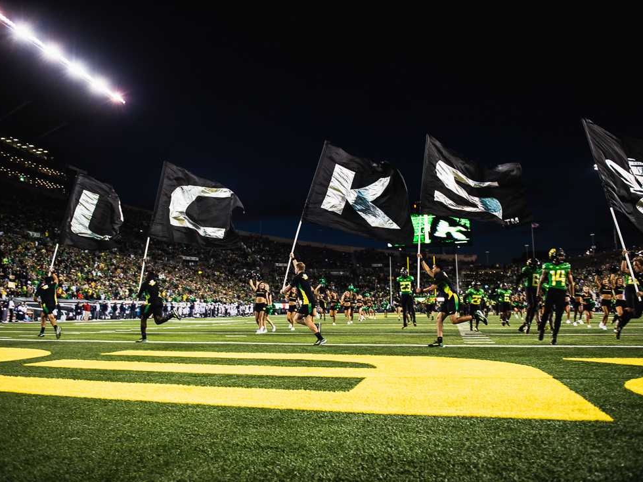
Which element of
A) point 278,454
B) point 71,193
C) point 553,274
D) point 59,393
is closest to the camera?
point 278,454

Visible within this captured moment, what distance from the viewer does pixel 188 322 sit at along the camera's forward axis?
83.2ft

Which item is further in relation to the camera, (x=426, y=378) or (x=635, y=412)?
(x=426, y=378)

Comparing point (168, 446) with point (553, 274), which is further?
point (553, 274)

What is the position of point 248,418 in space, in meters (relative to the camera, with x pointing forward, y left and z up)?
(2.97, 0.52, -1.26)

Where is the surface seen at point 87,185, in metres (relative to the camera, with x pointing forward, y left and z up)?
(13.37, 7.55, 1.79)

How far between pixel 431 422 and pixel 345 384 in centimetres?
150

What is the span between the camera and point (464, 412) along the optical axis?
119 inches

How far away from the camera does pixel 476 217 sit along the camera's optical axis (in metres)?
11.7

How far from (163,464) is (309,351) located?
5.53 m

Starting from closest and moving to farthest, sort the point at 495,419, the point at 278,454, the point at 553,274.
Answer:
the point at 278,454 < the point at 495,419 < the point at 553,274

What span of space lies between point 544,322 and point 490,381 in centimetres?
570

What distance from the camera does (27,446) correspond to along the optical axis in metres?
2.44

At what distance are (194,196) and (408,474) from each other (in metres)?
12.3

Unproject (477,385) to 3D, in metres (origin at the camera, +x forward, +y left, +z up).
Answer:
(3.95, -1.46, -1.36)

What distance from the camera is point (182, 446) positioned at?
7.93ft

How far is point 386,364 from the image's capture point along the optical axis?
559cm

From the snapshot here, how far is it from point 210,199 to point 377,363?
366 inches

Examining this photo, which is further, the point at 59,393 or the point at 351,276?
the point at 351,276

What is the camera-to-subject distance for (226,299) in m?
47.8

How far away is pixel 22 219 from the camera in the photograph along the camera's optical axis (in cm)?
3867

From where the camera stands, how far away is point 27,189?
4473 cm

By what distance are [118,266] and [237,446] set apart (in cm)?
4185
